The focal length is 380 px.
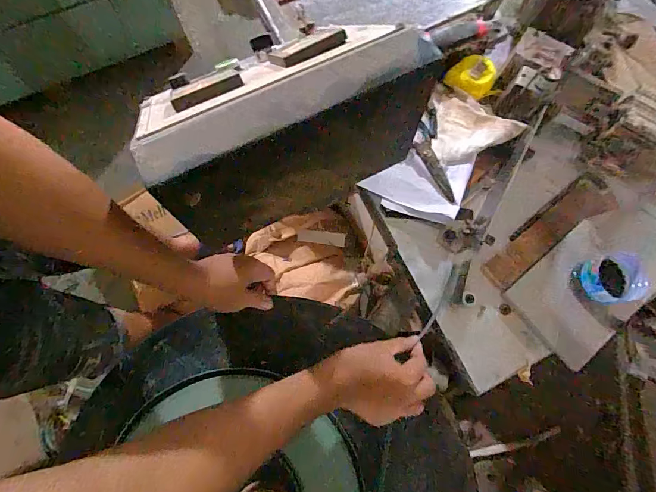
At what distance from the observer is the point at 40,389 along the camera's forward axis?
500 millimetres

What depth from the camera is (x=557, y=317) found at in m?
0.574

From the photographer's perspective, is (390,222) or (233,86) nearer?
(233,86)

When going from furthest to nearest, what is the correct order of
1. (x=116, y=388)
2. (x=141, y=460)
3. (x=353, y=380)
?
(x=116, y=388) > (x=353, y=380) > (x=141, y=460)

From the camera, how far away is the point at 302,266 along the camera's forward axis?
1.211 m

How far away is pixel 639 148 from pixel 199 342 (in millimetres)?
756

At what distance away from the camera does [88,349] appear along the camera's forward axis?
53.9 cm

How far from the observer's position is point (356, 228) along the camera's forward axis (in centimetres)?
119.1

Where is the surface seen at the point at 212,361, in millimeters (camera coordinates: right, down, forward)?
(-173, 174, 571)

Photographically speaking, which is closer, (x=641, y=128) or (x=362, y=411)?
(x=362, y=411)

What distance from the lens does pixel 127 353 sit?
555 mm

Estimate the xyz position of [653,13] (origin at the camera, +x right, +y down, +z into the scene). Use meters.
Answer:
(0.607, -0.433, 0.709)

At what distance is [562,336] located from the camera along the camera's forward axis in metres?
0.568

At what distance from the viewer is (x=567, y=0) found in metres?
0.635

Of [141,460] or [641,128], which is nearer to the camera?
[141,460]

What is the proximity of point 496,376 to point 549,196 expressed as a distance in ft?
0.984

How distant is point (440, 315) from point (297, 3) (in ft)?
2.028

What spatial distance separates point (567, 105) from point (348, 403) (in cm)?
59.4

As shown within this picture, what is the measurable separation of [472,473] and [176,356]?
46.2 centimetres

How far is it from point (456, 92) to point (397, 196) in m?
0.215

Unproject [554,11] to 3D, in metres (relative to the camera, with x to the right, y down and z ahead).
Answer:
(0.391, -0.404, 0.656)

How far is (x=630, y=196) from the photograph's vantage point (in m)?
0.635

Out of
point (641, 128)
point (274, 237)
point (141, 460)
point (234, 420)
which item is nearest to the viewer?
point (141, 460)
